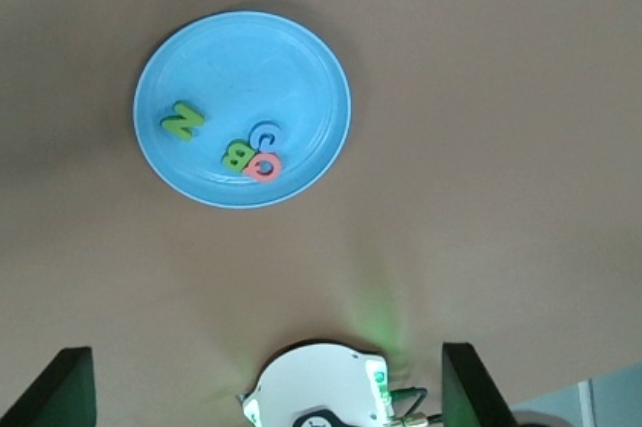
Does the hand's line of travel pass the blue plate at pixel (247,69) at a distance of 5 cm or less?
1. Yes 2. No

2

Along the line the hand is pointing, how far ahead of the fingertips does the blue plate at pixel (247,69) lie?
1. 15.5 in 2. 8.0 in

1

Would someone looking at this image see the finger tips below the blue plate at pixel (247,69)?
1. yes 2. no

1

